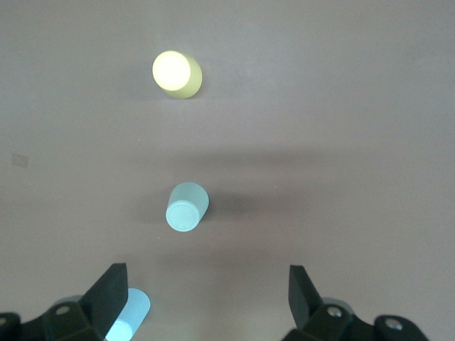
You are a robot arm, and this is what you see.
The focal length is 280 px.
Does the TCP fall short of the light blue cup at (188, 200) after 16 inches along its heading? Answer yes or no.
no
lateral offset of the light blue cup at (188, 200) from the gripper fingers (inches)?
left: 2.1
